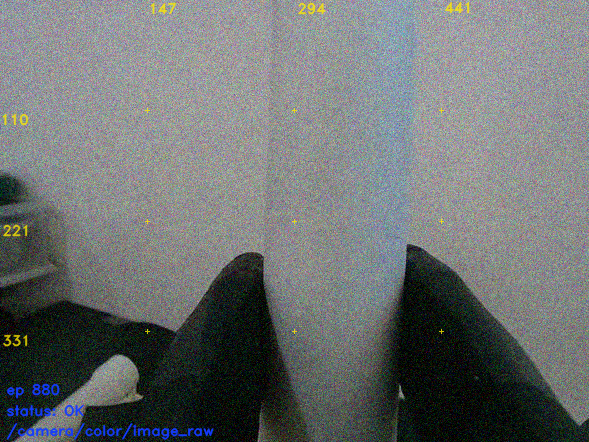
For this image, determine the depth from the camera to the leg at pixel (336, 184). 70 mm.
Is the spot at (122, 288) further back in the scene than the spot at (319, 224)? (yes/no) Yes.
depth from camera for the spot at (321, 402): 71 mm.
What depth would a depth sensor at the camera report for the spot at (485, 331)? 62 mm.
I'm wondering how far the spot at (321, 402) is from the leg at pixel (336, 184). 41 mm.
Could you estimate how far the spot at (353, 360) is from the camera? 71 mm.
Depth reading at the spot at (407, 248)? 86 mm.
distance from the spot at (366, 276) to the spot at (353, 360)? 16 mm.
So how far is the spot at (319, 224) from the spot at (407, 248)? 26 mm.
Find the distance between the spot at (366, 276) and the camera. 71 mm.
